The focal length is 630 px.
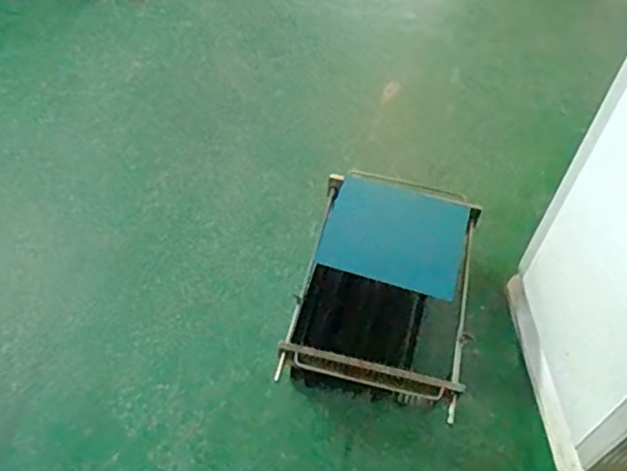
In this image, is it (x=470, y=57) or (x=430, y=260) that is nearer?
(x=430, y=260)

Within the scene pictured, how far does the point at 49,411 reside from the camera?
159.8cm

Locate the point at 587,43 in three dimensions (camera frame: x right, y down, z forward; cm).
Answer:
(112.2, -78.3, 258.0)

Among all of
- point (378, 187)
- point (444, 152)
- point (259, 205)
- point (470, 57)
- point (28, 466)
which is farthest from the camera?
point (470, 57)

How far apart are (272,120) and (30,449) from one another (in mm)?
1294

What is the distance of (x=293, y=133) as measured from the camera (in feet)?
7.192

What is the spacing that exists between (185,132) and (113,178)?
0.954ft

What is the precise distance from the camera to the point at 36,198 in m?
1.967

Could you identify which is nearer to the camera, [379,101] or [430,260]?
[430,260]

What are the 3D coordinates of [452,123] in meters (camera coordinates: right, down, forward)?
(0.505, -0.407, 2.300)

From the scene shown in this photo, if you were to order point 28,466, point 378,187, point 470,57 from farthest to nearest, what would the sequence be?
point 470,57
point 378,187
point 28,466

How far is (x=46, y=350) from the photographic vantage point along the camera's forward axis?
167.8cm

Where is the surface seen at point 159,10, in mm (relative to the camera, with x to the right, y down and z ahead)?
(-601, -879, 2469)

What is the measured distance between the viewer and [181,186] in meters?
1.955

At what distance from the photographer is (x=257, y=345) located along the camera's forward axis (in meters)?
1.686

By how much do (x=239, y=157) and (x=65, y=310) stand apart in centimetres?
73.0

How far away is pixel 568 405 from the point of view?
1.533m

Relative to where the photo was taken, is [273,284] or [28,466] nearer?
[28,466]

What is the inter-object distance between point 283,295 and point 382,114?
86.5cm

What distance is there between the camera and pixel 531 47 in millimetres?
2603

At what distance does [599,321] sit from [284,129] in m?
1.203

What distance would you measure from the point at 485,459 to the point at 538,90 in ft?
4.820

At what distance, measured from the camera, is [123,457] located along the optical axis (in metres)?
1.523
